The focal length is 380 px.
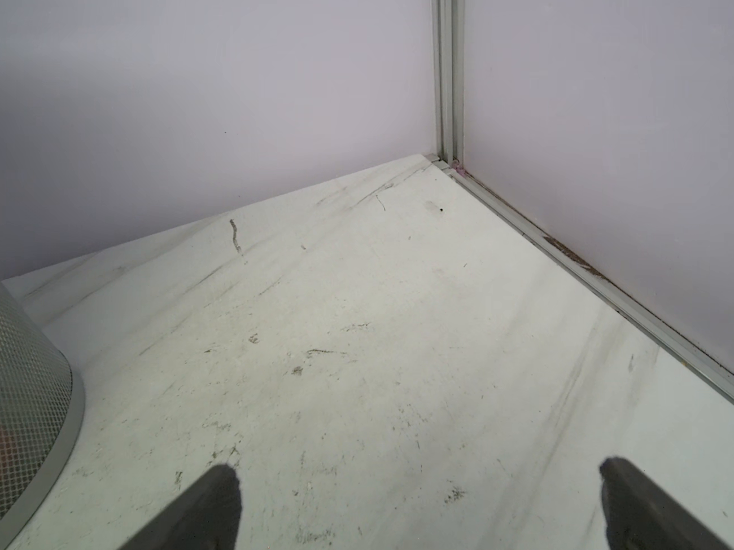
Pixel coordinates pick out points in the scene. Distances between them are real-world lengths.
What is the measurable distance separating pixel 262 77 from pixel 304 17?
80 millimetres

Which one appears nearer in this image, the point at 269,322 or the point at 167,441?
the point at 167,441

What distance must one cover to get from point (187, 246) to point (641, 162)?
473 mm

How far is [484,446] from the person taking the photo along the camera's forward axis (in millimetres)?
243

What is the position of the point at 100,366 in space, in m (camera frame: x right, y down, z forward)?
(-0.217, 0.070, 0.348)

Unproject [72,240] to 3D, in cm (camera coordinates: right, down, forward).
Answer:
(-33.4, -3.9, 48.6)

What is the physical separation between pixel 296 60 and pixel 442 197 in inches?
9.12

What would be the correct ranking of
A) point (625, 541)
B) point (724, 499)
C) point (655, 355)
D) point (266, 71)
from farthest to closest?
point (266, 71) → point (655, 355) → point (724, 499) → point (625, 541)

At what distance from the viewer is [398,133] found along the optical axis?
0.559 metres

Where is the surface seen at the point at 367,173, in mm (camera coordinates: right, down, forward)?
(4, -135, 535)

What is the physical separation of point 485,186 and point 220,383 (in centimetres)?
42.3

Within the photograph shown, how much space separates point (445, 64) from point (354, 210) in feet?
0.763

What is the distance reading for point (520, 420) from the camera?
251 mm

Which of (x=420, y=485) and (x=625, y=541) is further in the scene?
(x=420, y=485)

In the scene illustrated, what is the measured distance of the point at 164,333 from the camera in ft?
1.197

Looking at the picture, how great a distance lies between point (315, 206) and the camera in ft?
1.605

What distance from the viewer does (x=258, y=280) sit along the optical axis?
400 millimetres

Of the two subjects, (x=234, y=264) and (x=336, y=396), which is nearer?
(x=336, y=396)

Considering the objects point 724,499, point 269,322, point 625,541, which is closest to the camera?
point 625,541

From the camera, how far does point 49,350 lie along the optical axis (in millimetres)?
315

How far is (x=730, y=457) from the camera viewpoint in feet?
0.687

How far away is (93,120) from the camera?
430 millimetres

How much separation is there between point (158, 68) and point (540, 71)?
15.77 inches
